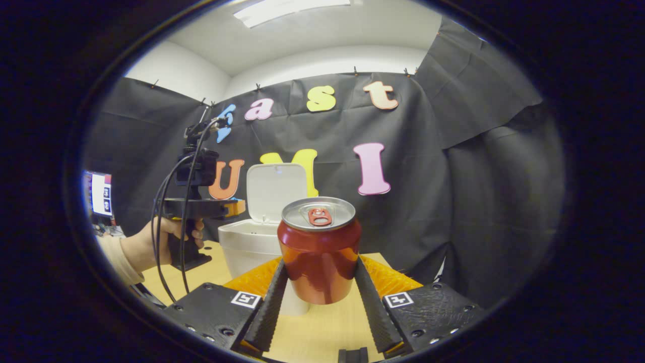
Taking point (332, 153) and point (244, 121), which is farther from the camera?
point (244, 121)

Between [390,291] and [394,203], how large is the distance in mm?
756

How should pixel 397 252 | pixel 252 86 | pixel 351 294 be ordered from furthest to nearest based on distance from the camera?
pixel 252 86
pixel 397 252
pixel 351 294

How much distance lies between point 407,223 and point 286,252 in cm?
80.1

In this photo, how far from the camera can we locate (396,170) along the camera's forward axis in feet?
2.50

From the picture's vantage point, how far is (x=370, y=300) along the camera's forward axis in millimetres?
72

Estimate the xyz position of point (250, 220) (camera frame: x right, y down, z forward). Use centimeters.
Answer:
(-23.5, 11.9, 46.2)

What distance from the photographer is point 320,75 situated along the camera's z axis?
3.070 ft

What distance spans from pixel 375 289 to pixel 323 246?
0.05 m

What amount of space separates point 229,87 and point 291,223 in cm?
217.9

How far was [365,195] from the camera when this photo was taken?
78.1 cm

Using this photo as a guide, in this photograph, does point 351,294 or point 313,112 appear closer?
point 351,294

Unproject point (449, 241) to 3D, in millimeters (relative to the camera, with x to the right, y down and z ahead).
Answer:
(686, 333, 625)

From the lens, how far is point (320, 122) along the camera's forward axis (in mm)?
897

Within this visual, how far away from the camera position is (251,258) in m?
0.29

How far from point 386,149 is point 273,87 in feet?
3.37

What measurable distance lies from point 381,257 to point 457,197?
1.756 feet

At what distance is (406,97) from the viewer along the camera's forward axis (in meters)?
0.75

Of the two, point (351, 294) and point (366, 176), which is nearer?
point (351, 294)

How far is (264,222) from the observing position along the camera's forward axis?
0.47m

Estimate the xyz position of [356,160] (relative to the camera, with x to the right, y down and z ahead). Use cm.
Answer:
(16.7, -15.9, 81.2)

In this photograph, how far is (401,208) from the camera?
2.463ft

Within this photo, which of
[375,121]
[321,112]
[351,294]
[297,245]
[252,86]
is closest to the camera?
[297,245]
